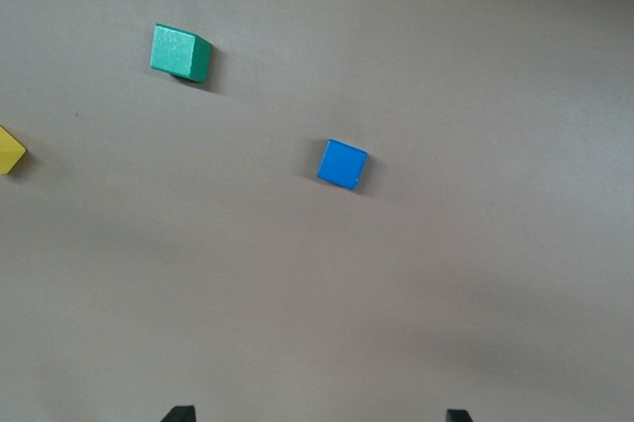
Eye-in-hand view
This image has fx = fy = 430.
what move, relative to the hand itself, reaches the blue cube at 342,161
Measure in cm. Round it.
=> Right 0 cm, then up 14 cm, then forward 38 cm.
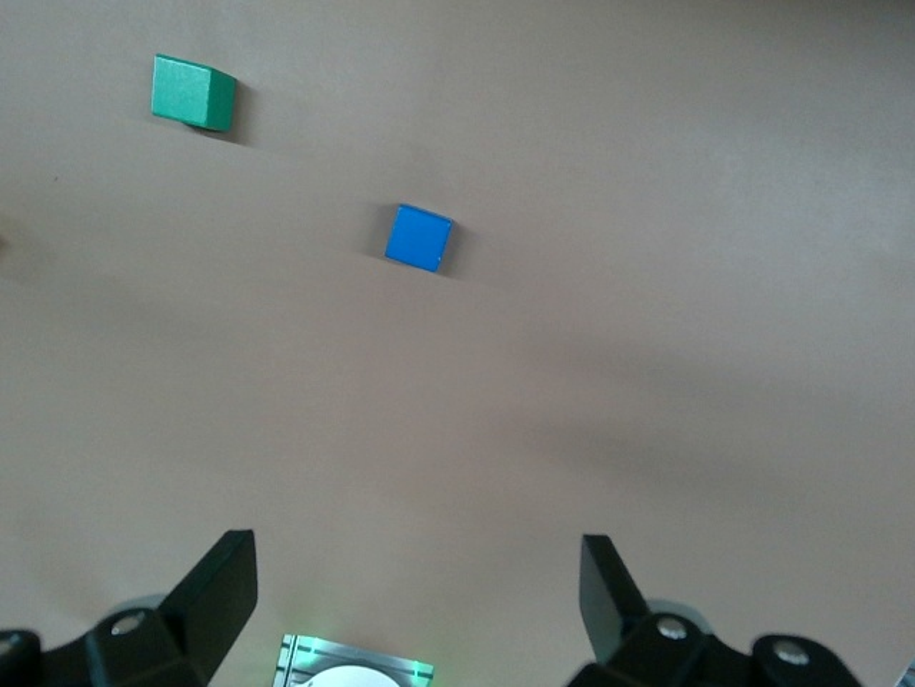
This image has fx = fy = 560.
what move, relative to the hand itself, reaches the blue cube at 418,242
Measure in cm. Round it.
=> Left 3 cm, then up 11 cm, then forward 36 cm.
